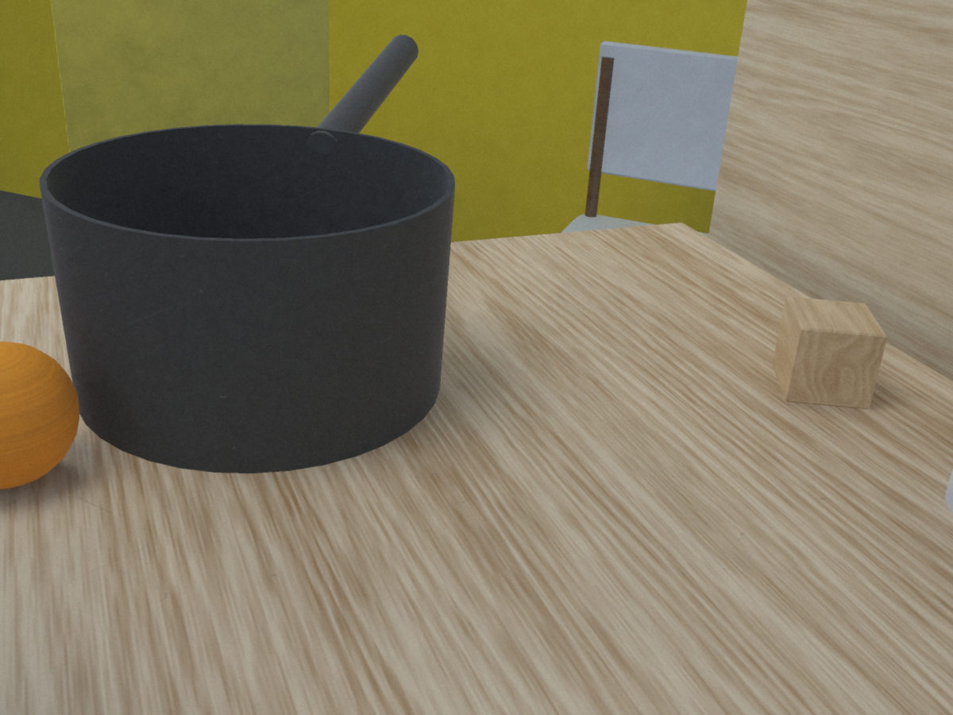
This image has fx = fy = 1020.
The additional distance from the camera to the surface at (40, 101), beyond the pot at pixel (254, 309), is 307 cm.
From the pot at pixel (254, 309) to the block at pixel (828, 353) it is 31 cm.
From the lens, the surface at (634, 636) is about 39 cm away.
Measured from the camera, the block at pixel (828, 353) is 55 cm away.
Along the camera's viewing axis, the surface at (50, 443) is 43 cm out.
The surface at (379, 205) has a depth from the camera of 60 cm.
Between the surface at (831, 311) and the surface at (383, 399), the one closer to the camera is the surface at (383, 399).
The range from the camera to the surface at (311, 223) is 62 cm.
